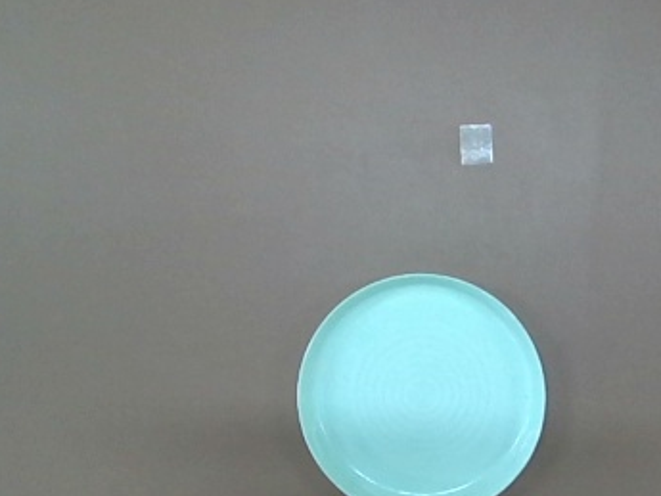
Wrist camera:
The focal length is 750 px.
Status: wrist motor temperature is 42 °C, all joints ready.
Range to the green plate at [420, 397] in m? -> 0.556
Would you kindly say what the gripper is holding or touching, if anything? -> No gripper is visible in the photo, and nothing appears to be held.
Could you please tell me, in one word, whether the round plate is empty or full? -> Empty
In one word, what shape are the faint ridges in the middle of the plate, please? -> Circular
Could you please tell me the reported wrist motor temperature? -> The wrist motor temperature is reported as 42 °C.
